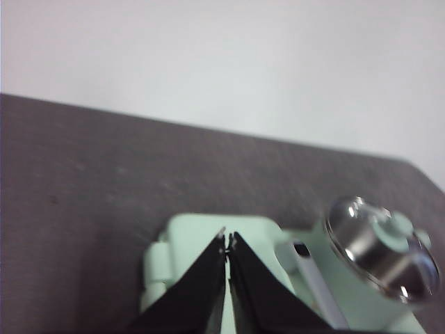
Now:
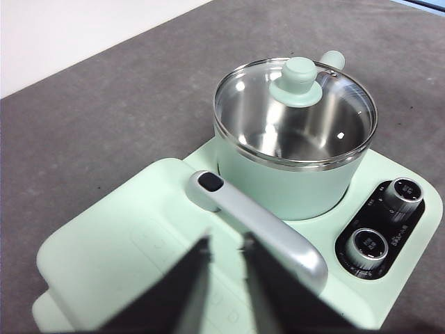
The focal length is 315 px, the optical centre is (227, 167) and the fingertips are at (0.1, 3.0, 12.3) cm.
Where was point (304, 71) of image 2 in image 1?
[404, 227]
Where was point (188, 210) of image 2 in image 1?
[270, 259]
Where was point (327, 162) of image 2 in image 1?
[387, 290]
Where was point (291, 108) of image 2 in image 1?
[380, 243]
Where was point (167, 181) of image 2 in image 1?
[265, 233]
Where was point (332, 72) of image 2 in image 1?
[420, 245]
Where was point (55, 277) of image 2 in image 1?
[177, 241]
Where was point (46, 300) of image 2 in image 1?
[163, 249]
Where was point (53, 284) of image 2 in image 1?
[174, 244]
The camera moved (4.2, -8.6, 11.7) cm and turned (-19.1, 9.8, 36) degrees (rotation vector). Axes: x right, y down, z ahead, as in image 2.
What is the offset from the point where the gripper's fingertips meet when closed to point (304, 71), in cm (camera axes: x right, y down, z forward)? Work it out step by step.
Same point in image 1: (404, 227)
Lens distortion: small
Without the rotation = (404, 227) rotated by (19.1, -9.8, -36) degrees = (317, 31)
Shift in y = 31 - 71 = -40 px
Pixels from centre = 31 - 167 = -136 px
Depth = (focal length * move down - pixels from centre * move ahead) / shift = (315 * (-8.6) - (-136) * 11.7) / (-40) = (-2709 - (-1591.2)) / (-40) = -1117.8 / (-40) = 27.9 cm
Right of the camera = (x - centre x) * depth / focal length = (304 - 227) * 27.9 / 315 = 6.8 cm
Down from the camera = (y - centre y) * depth / focal length = (71 - 167) * 27.9 / 315 = -8.5 cm
From the fingertips = (right, down, depth) - fingertips = (6.8, -8.5, 27.9) - (0.1, 3.0, 12.3) = (6.7, -11.5, 15.6) cm
Is that point where the fingertips would close? no
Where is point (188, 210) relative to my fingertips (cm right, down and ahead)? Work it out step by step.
Same point in image 1: (270, 259)
Lens distortion: small
Without the rotation = (270, 259) rotated by (19.1, -9.8, -36) degrees = (231, 133)
Shift in y = 133 - 210 = -77 px
Pixels from centre = 133 - 167 = -34 px
Depth = (focal length * move down - pixels from centre * move ahead) / shift = (315 * (-8.6) - (-34) * 11.7) / (-77) = (-2709 - (-397.8)) / (-77) = -2311.2 / (-77) = 30.0 cm
Right of the camera = (x - centre x) * depth / focal length = (188 - 227) * 30.0 / 315 = -3.7 cm
Down from the camera = (y - centre y) * depth / focal length = (210 - 167) * 30.0 / 315 = 4.1 cm
From the fingertips = (right, down, depth) - fingertips = (-3.7, 4.1, 30.0) - (0.1, 3.0, 12.3) = (-3.8, 1.1, 17.7) cm
Is that point where the fingertips would close? no
